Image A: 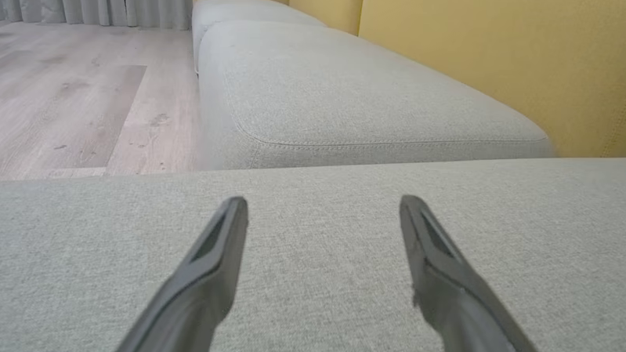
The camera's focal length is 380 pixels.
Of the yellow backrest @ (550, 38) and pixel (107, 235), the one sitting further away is the yellow backrest @ (550, 38).
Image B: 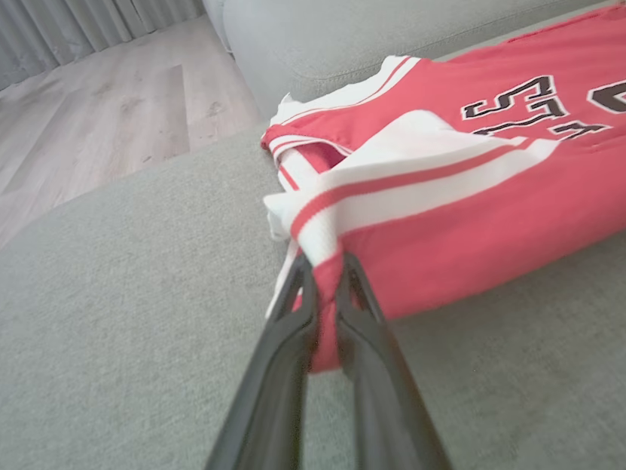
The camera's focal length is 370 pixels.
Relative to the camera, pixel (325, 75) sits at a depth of 51 cm.
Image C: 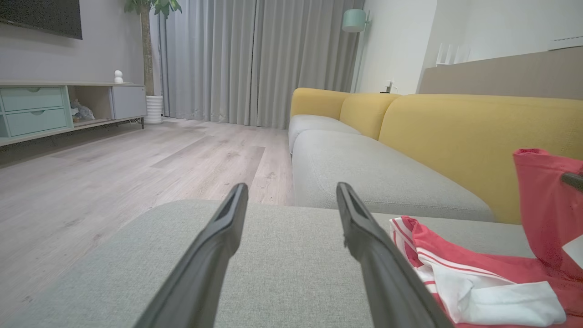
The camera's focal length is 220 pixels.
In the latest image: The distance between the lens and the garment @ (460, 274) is 24 cm.
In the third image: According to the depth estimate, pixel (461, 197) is 65 cm from the camera.
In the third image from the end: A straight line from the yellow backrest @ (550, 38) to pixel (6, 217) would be 82 cm long.
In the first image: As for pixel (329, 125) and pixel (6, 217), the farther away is pixel (329, 125).
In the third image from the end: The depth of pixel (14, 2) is 278 cm.
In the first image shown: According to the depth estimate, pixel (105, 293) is 18 cm from the camera.
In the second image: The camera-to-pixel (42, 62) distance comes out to 288 cm.
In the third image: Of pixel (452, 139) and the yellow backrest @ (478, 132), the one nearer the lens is the yellow backrest @ (478, 132).
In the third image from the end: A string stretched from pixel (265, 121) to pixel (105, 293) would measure 37 cm.
